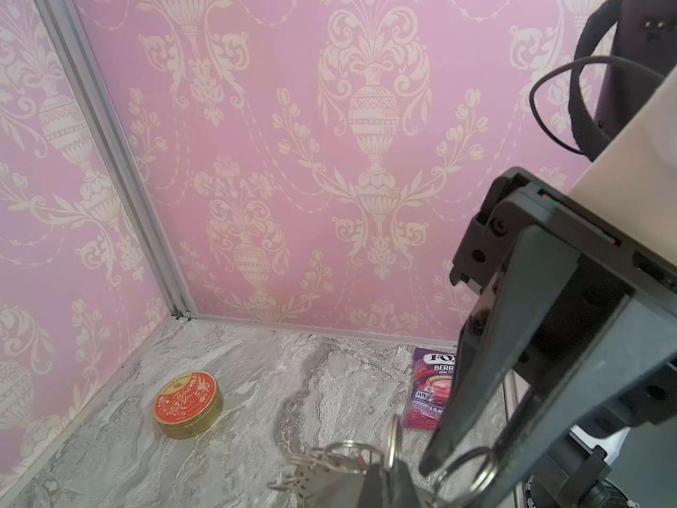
the depth at the spot at [238, 473]? (Unit: centimeters) Just the number. 54.7
the depth at the spot at [28, 377]? (Unit: centimeters) Just the number. 62.6
the depth at the spot at [668, 94]? (Unit: centimeters) Just the number. 7.8
the depth at the spot at [435, 161]? (Unit: centimeters) Just the number. 57.9
the depth at the spot at [268, 463]? (Unit: centimeters) Just the number. 55.4
the depth at the spot at [203, 5]? (Unit: centimeters) Just the number. 57.3
How much distance separates the camera from the spot at [635, 353]? (Unit: centimeters) Just the number. 9.3
